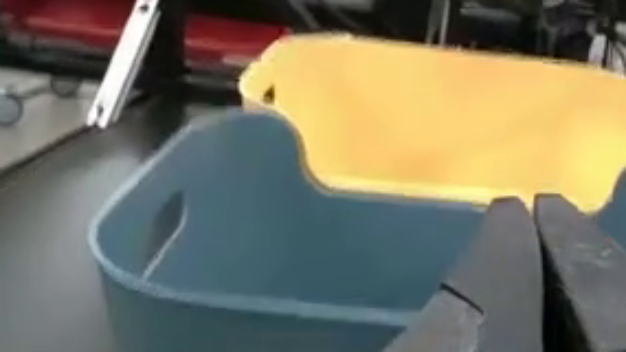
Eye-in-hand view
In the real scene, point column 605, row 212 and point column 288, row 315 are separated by 23.0 centimeters, point to point.
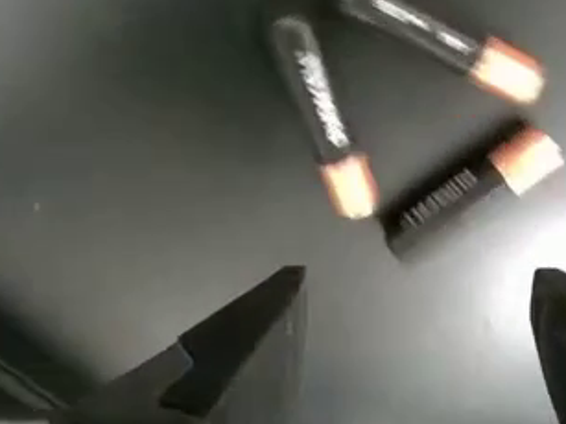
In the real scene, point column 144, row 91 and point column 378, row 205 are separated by 6.2 centimeters, point to point.
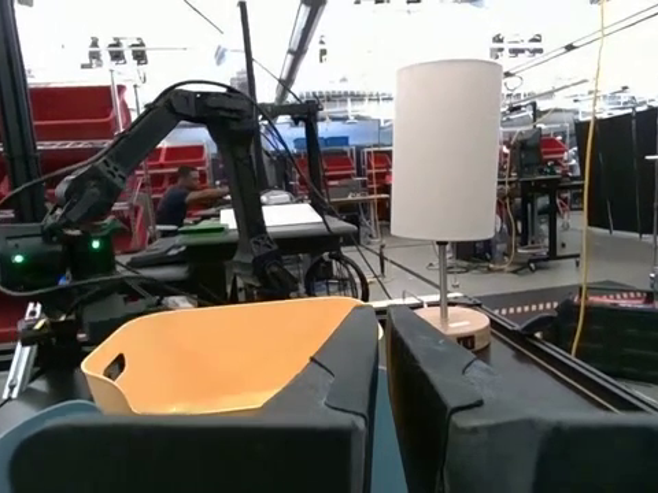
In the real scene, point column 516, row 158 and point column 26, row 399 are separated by 482.9 centimeters, point to point.
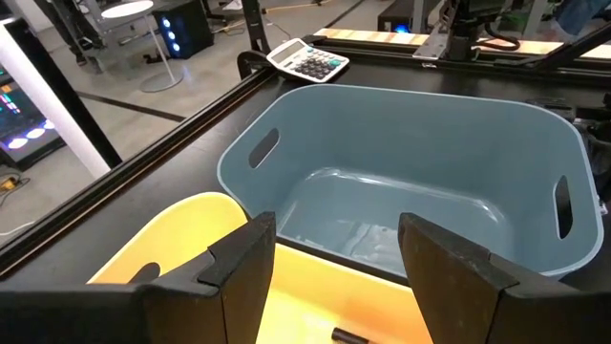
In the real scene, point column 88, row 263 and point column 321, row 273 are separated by 32.0 centimeters, point to point.
